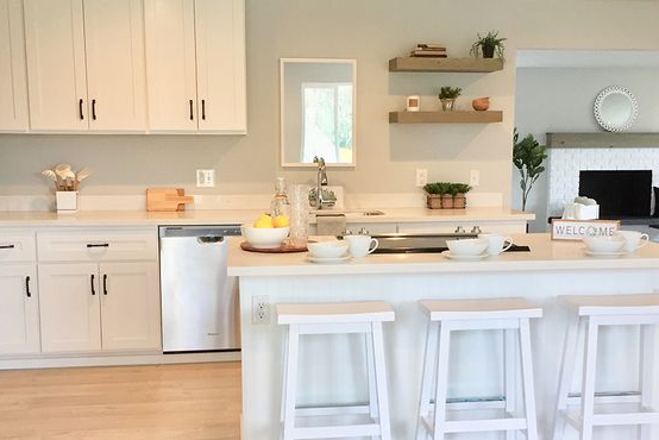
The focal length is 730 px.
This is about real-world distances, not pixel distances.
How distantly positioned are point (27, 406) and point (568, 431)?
265 cm

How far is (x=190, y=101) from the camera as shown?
15.2 feet

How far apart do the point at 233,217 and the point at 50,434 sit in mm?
1683

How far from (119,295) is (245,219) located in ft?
2.84

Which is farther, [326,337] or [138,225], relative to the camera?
[138,225]

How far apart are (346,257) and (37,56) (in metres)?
2.72

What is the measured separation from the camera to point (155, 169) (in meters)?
4.93

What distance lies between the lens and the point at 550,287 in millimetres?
2977

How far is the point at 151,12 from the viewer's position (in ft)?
14.9

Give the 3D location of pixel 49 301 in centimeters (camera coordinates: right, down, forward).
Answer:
(-163, 48, 431)

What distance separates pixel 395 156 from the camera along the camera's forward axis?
5.09 meters

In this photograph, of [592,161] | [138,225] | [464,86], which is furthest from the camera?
[592,161]

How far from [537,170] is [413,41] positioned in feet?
15.7

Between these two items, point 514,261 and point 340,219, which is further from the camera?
point 340,219

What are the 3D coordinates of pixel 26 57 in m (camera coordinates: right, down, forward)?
(-1.82, -0.98, 4.48)

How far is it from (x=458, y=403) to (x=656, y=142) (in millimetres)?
8134

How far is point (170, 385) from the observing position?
4.06 meters

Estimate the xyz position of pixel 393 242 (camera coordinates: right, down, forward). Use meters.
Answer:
(0.29, 0.10, 3.28)

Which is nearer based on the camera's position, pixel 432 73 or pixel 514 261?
pixel 514 261

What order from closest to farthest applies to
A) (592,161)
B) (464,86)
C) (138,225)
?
(138,225) → (464,86) → (592,161)

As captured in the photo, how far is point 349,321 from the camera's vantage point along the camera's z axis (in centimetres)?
259

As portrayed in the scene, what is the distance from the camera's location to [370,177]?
5.08m

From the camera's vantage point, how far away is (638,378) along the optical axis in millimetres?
3031
